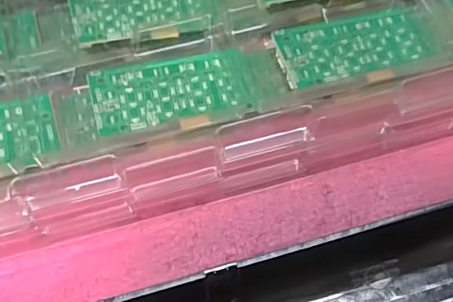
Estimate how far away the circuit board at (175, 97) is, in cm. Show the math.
Edges: (92, 107), (255, 80)
Actual span ~ 9.6 cm
Span in the image = sqrt((255 - 92)**2 + (107 - 80)**2) = 165 px
Focal length ~ 500 px
Distance from the camera = focal length * actual span / span in the image = 500 * 9.6 / 165 = 29.1 cm
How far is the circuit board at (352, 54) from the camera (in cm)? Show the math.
Edges: (278, 63), (426, 30)
Actual span ~ 9.0 cm
Span in the image = sqrt((426 - 278)**2 + (63 - 30)**2) = 152 px
Distance from the camera = focal length * actual span / span in the image = 500 * 9.0 / 152 = 29.6 cm
